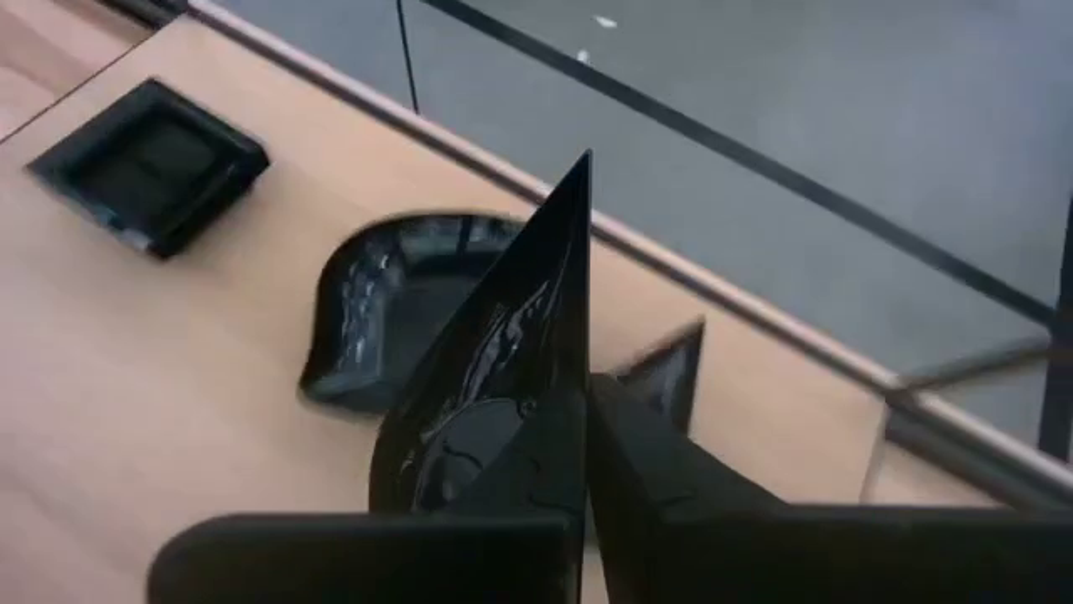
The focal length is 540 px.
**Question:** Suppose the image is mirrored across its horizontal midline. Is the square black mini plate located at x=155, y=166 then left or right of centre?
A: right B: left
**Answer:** B

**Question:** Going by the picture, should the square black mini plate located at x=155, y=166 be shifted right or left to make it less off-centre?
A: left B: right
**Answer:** B

